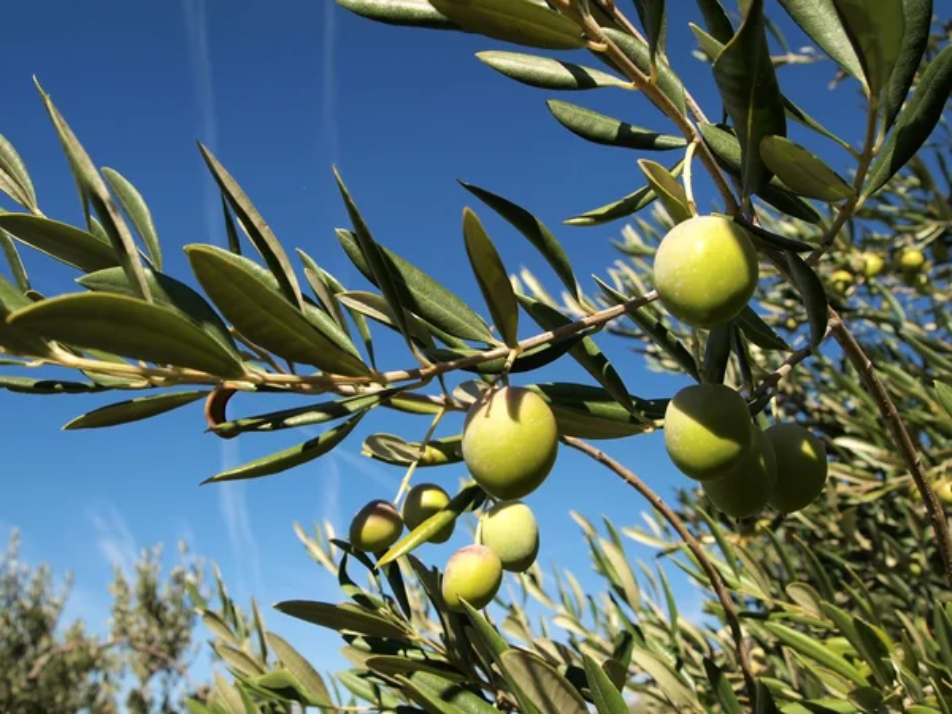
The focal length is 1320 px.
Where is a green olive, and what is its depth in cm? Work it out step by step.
Pixel: (510, 441)
Edge pixels: (508, 500), (513, 387)
Size in the image = sqrt((513 - 508)^2 + (500 - 387)^2) = 113 px
Actual size ≈ 2.6 cm
Distance = focal length * actual size / size in the image = 1320 * 2.6 / 113 = 30.4 cm
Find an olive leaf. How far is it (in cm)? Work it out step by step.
Pixel: (548, 72)
Edge pixels: (476, 56), (627, 84)
Size in the image = sqrt((627 - 476)^2 + (84 - 56)^2) = 154 px
Actual size ≈ 3.9 cm
Distance = focal length * actual size / size in the image = 1320 * 3.9 / 154 = 33.4 cm
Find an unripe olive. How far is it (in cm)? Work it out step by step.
Pixel: (705, 270)
Edge pixels: (692, 326), (719, 216)
Size in the image = sqrt((719 - 692)^2 + (326 - 216)^2) = 113 px
Actual size ≈ 2.3 cm
Distance = focal length * actual size / size in the image = 1320 * 2.3 / 113 = 26.9 cm
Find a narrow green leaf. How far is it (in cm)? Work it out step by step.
Pixel: (127, 330)
Edge pixels: (18, 310), (240, 362)
Size in the image = sqrt((240 - 18)^2 + (362 - 310)^2) = 228 px
Actual size ≈ 4.4 cm
Distance = focal length * actual size / size in the image = 1320 * 4.4 / 228 = 25.5 cm
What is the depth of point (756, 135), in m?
0.275
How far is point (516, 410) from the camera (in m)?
0.300
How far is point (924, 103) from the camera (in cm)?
28.2
